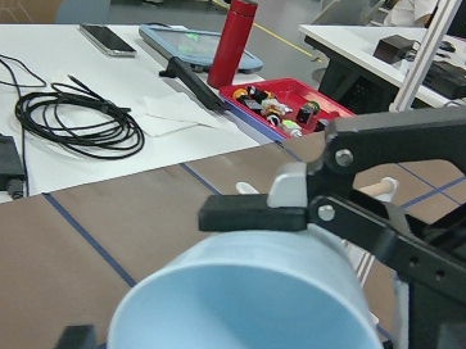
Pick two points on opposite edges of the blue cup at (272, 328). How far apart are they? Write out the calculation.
True size ≈ 8.6 cm
Endpoints: (109, 328), (374, 328)
Size in pixels = 374 − 109 = 265 px
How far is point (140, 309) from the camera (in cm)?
20.5
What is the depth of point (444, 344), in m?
0.143
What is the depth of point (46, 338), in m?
0.559
